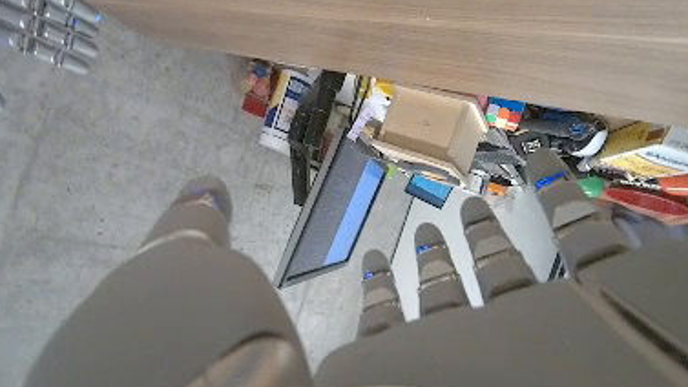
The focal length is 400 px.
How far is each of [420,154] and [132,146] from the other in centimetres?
77.0

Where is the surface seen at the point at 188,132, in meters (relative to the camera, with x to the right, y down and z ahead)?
(-0.448, -0.160, 1.153)

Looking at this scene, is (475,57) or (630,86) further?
(475,57)

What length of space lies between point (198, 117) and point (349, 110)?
1.596 feet

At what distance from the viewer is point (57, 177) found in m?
0.92

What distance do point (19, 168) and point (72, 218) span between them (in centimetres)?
15.4

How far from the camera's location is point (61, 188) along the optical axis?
0.93 m

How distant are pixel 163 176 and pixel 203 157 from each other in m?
0.14

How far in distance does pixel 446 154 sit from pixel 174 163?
81.3 cm

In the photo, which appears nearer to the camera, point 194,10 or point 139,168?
point 194,10

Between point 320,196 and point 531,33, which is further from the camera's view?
point 320,196

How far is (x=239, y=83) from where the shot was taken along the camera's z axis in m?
1.25

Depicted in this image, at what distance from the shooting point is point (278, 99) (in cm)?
116.7

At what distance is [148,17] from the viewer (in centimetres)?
80.9

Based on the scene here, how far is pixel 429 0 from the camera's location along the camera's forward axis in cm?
38.1

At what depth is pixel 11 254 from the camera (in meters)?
0.88

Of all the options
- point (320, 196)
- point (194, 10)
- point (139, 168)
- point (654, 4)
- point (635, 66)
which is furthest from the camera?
point (139, 168)

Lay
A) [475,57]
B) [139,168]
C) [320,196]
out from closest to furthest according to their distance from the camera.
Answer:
[475,57]
[320,196]
[139,168]

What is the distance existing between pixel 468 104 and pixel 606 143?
0.28 meters

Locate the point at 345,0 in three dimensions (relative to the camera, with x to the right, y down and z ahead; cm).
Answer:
(0.1, -18.9, 44.0)

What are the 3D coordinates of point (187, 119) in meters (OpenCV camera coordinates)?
(-0.447, -0.191, 1.139)

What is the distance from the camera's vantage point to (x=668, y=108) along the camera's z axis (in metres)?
0.41

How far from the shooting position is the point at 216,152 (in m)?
1.25
